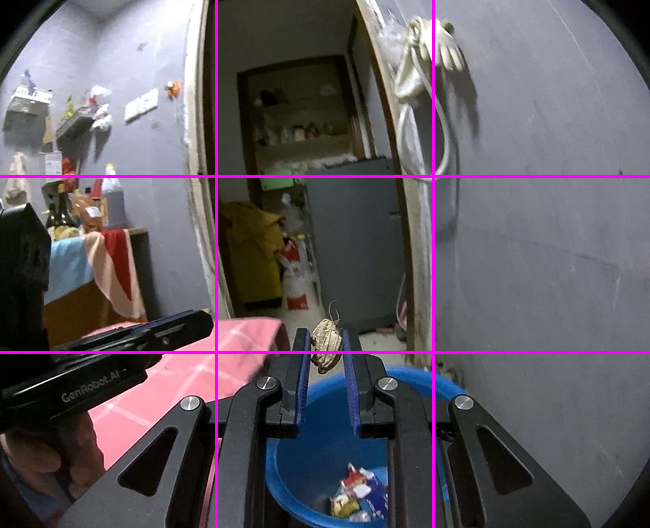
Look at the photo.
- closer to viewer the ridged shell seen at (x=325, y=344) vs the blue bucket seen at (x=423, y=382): the ridged shell
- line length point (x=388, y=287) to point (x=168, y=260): 38.1 inches
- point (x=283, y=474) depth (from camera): 8.9 inches
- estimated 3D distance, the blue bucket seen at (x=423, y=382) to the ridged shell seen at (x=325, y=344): 10.9 inches
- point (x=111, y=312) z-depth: 20.1 inches
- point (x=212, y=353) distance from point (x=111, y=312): 19.3 inches
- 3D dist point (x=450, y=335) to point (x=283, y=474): 31.8 inches
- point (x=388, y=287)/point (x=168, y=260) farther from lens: point (x=388, y=287)
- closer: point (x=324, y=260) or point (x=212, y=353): point (x=212, y=353)
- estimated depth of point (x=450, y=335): 32.9 inches
